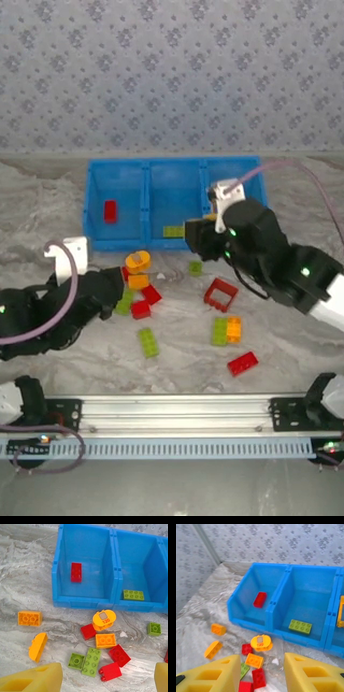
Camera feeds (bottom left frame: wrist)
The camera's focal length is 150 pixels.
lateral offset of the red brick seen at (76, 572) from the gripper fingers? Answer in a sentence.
With respect to the gripper tips, the lateral displacement of the red brick seen at (76, 572) is 9.6 cm to the left.
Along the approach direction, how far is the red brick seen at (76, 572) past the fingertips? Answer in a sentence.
In the pointing direction, the distance still to close between the jaws and the red brick seen at (76, 572) is 38.9 cm.
